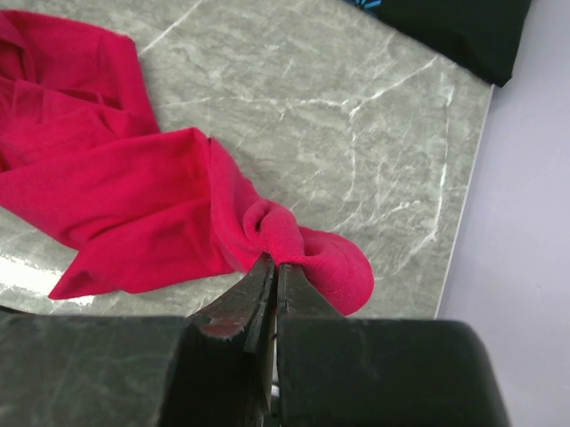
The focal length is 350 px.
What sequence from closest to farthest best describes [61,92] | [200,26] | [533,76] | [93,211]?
[93,211], [61,92], [200,26], [533,76]

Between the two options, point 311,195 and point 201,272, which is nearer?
point 201,272

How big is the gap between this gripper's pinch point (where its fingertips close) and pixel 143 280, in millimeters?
223

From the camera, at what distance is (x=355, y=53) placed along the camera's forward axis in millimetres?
437

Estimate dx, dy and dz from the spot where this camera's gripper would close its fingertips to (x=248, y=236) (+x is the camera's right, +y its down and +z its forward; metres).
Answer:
(-0.014, -0.008, 0.005)

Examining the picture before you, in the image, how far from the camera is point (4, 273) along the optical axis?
1.065ft

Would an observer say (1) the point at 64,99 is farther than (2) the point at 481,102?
No

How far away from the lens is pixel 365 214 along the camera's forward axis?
42.0cm

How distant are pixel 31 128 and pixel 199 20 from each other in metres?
0.209

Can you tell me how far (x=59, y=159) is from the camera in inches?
11.69

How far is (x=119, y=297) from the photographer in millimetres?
347

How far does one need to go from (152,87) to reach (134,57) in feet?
0.115

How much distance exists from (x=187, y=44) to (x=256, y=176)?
16.5 cm

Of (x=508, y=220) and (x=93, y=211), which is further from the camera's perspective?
(x=508, y=220)

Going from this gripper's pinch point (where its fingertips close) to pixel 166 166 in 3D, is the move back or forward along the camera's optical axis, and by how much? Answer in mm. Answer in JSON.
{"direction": "forward", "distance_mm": 181}

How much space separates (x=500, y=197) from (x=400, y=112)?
0.164 m

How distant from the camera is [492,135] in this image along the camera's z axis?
1.569 ft

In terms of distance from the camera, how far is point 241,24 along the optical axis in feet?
1.324

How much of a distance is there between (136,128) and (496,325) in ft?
1.386

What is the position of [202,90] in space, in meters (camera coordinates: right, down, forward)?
(-0.099, -0.134, 0.385)

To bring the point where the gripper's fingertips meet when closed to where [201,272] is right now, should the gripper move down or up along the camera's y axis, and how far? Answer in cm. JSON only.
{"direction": "down", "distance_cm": 4.3}

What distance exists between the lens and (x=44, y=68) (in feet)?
1.114

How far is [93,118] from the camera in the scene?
12.41 inches

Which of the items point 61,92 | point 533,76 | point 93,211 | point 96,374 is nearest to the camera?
point 96,374

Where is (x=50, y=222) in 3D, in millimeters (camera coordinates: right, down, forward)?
(-210, 10, 301)

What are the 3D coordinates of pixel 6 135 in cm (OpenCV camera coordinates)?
(-25.2, -6.7, 30.5)

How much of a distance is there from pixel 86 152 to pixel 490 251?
44.5 cm
